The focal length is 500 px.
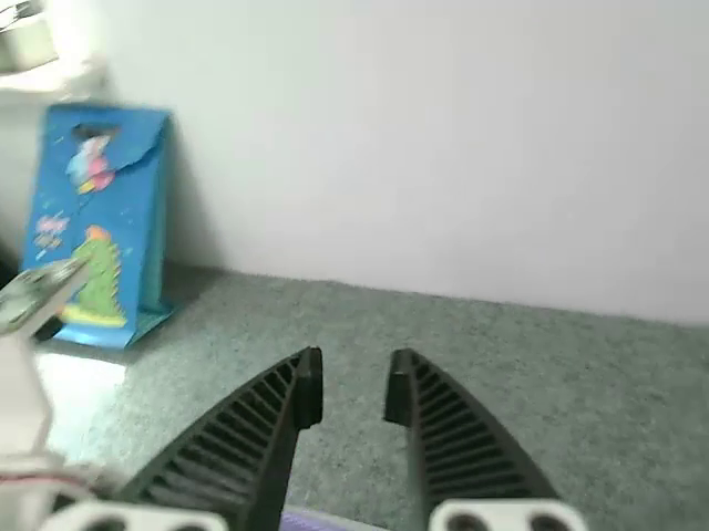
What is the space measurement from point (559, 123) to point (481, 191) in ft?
0.319

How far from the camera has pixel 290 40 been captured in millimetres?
479

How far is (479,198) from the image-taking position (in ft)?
1.619

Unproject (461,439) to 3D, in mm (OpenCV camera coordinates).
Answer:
(18, 32, 92)

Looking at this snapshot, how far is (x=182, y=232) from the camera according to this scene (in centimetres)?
68.3

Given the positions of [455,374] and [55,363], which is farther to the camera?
[55,363]

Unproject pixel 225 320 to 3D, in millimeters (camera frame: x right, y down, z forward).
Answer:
(-165, 64, 592)

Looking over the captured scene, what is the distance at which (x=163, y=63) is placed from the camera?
1.785ft

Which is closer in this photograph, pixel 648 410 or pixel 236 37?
pixel 648 410

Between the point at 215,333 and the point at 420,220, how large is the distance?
267mm

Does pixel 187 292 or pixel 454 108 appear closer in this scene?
pixel 454 108

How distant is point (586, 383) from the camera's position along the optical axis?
425 mm

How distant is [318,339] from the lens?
0.536 m

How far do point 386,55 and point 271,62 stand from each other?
0.123 meters

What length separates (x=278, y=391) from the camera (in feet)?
0.371

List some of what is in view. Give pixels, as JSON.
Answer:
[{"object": "blue gift bag", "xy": [98, 227]}]

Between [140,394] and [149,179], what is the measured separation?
0.242 m

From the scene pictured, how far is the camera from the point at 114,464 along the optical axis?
1.501ft
